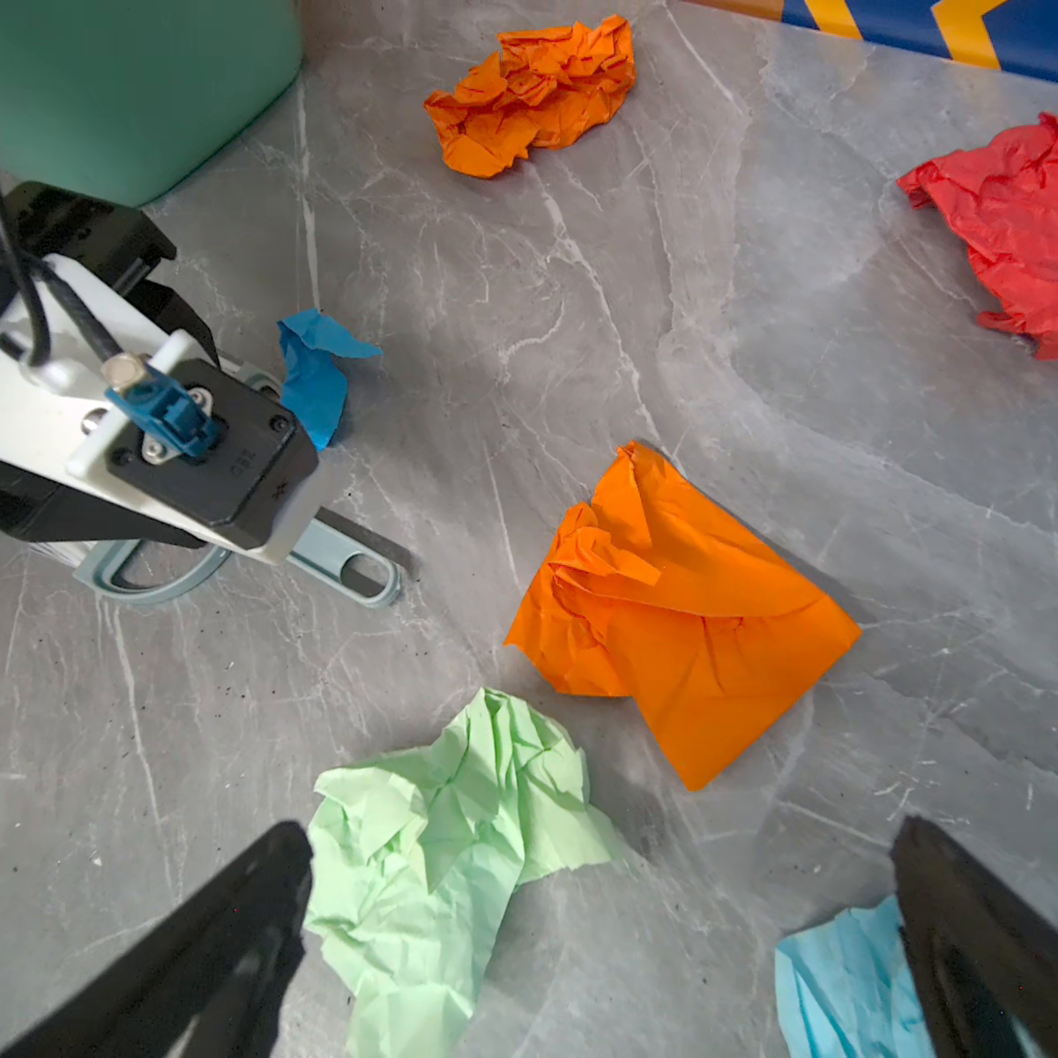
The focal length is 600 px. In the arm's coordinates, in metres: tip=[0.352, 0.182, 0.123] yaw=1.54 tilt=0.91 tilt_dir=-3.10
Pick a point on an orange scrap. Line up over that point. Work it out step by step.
Orange scrap: at (547, 85)
Spot straight below the gripper: (623, 831)
Offset right in the picture ≈ -0.031 m
Offset up in the picture ≈ 0.334 m
Picture right, in the arm's axes = (cos(yaw), sin(yaw)) = (cos(1.54), sin(1.54)) = (0.031, 1.000)
Picture up, in the arm's axes = (-sin(yaw), cos(yaw)) = (-1.000, 0.031)
Move = offset right × picture right + offset up × picture up = -0.031 × (0.031, 1.000) + 0.334 × (-1.000, 0.031) = (-0.335, -0.021) m
Goal = tip + move = (0.352, 0.182) + (-0.335, -0.021) = (0.017, 0.161) m
Distance to move = √((-0.335)² + (-0.021)²) = 0.336 m
Lined up already (within 0.02 m)? 0.336 ≥ 0.02, so no
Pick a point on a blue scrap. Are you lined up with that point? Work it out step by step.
Blue scrap: at (317, 339)
Spot straight below the gripper: (623, 831)
Offset right in the picture ≈ -0.131 m
Offset up in the picture ≈ 0.183 m
Picture right, in the arm's axes = (cos(yaw), sin(yaw)) = (cos(1.54), sin(1.54)) = (0.031, 1.000)
Picture up, in the arm's axes = (-sin(yaw), cos(yaw)) = (-1.000, 0.031)
Move = offset right × picture right + offset up × picture up = -0.131 × (0.031, 1.000) + 0.183 × (-1.000, 0.031) = (-0.187, -0.125) m
Goal = tip + move = (0.352, 0.182) + (-0.187, -0.125) = (0.165, 0.057) m
Distance to move = √((-0.187)² + (-0.125)²) = 0.225 m
Lined up (within 0.02 m)? 0.225 ≥ 0.02, so no
